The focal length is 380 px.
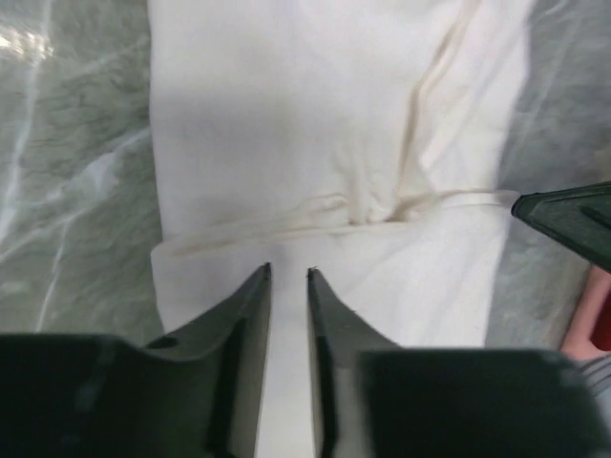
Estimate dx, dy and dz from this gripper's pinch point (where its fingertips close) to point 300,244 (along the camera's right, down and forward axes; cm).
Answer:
(0.4, -1.1, 4.8)

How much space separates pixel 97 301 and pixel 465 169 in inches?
9.35

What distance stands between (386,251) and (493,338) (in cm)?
20.8

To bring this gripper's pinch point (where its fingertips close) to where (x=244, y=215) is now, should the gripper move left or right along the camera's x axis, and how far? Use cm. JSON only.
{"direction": "left", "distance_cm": 2.2}

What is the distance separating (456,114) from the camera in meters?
0.232

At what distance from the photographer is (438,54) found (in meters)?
0.211

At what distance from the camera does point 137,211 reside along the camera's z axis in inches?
6.36

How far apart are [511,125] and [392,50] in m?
0.137

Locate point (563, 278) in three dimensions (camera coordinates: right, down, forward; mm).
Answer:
(286, 51, 407)

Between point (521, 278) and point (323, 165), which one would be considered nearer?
point (323, 165)

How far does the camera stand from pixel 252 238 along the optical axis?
7.22 inches

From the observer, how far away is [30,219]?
142 mm

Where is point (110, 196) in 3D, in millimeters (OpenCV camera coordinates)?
(-80, -15, 154)

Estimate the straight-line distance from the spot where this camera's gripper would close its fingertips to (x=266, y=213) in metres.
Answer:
0.046

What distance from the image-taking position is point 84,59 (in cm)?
13.6

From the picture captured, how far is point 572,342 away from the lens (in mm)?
441

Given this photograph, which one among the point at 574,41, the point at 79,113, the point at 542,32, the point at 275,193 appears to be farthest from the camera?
the point at 574,41

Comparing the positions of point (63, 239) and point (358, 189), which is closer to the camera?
point (63, 239)

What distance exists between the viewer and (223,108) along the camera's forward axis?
167mm

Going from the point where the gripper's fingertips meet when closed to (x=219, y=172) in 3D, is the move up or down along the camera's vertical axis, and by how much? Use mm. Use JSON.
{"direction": "up", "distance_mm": 45}

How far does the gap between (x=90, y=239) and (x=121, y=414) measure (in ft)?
0.424

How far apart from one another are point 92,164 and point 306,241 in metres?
0.105

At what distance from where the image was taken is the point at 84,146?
0.473ft

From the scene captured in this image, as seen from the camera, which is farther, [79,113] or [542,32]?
[542,32]

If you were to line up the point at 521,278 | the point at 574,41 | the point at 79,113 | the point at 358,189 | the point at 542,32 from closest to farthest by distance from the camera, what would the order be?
the point at 79,113
the point at 358,189
the point at 542,32
the point at 574,41
the point at 521,278

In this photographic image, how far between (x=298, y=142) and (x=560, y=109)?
10.04 inches

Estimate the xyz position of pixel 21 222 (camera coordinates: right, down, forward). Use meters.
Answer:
(-0.108, -0.003, 0.141)
